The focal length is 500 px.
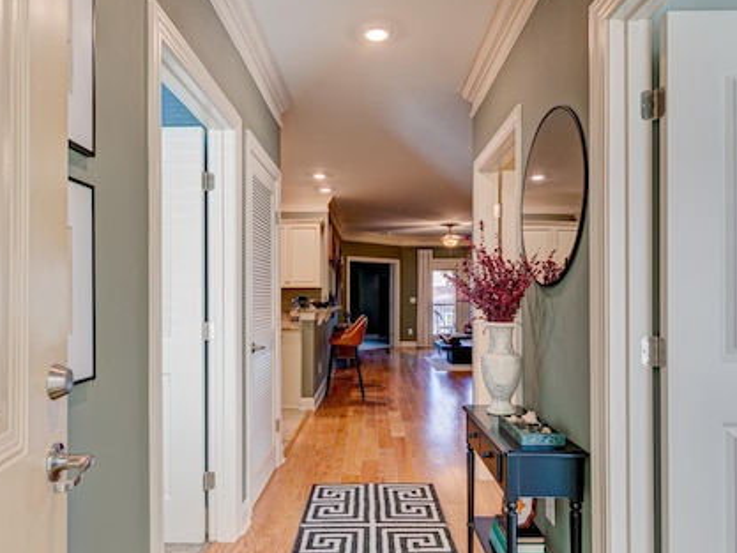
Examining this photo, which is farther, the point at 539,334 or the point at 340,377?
the point at 340,377

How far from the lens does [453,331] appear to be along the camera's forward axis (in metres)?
11.6

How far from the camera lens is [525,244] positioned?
2.24m

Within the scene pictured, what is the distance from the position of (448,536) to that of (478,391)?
0.93 meters

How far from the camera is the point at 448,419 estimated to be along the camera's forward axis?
4900mm

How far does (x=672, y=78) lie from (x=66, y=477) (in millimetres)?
1677

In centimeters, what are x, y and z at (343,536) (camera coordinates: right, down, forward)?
(-12, 128, 240)

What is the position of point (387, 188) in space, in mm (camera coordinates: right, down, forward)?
(228, -1075, 6242)

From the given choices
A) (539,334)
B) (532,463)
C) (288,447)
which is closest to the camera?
(532,463)

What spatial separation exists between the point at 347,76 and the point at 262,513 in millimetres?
2596

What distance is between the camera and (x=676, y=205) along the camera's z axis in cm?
140

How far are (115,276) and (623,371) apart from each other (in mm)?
1424

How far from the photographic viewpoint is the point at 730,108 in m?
1.41

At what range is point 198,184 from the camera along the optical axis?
2.36 m

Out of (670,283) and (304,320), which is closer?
(670,283)

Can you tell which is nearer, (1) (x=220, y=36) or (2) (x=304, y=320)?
(1) (x=220, y=36)

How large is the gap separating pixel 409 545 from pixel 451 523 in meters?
0.33

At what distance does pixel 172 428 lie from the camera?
7.57 feet

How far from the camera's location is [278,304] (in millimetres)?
3509

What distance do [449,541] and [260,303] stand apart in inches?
65.2

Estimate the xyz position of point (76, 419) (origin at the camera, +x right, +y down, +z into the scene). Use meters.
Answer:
(-0.66, 0.32, 1.10)

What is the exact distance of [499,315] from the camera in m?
2.05

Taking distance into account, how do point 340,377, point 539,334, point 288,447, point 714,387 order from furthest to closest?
point 340,377, point 288,447, point 539,334, point 714,387
